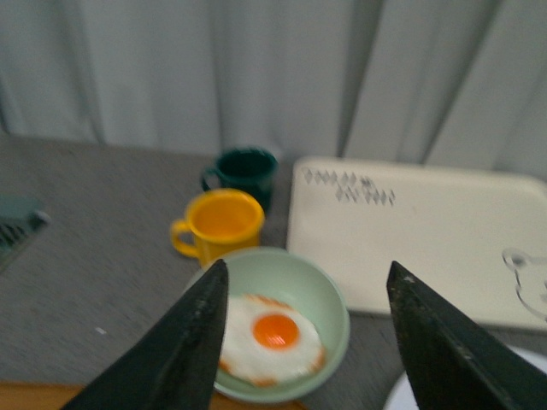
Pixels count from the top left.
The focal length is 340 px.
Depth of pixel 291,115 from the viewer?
0.504 meters

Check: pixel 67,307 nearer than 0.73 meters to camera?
yes

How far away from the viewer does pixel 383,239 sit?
0.444 meters

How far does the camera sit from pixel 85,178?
0.522 meters

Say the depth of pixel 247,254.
0.329 meters

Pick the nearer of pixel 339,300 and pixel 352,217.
pixel 339,300

